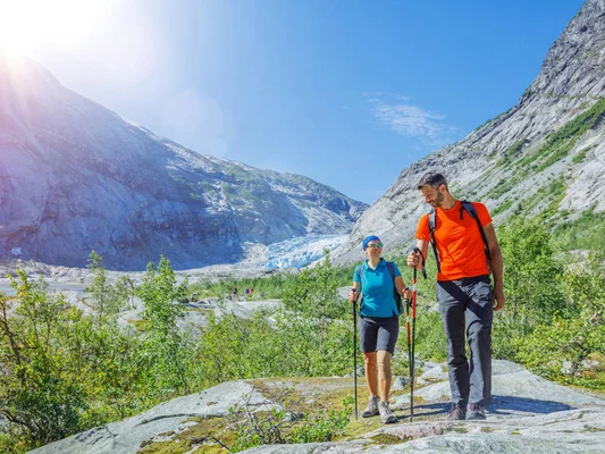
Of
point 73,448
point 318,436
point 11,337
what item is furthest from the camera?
point 11,337

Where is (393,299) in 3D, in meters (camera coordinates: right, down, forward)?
(1.63, 1.30, 6.92)

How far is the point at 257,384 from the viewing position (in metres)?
9.80

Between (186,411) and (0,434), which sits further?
(0,434)

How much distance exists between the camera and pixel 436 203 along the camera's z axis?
6.03m

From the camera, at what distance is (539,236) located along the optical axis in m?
23.6

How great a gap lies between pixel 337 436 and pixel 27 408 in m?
9.79

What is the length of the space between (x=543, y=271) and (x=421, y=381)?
15.6m

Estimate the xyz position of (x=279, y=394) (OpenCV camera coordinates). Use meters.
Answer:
(-0.55, 4.05, 9.25)

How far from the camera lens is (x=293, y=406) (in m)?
8.57

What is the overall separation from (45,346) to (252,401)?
29.1 feet

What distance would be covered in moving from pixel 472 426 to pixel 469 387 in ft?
6.77

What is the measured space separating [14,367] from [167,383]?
4.56 metres

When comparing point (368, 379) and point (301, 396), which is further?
point (301, 396)

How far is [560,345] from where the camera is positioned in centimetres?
1046

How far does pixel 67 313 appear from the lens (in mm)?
12458

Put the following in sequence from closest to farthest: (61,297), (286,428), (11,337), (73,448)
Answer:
(286,428), (73,448), (11,337), (61,297)

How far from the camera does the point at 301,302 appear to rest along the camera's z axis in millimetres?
19328

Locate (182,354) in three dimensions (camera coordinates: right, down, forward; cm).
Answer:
(-460, 489, 1458)

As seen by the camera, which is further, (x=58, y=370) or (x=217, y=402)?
(x=58, y=370)

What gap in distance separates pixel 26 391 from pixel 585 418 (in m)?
12.8

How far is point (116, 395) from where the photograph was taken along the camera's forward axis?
504 inches

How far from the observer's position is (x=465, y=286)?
5.81 meters
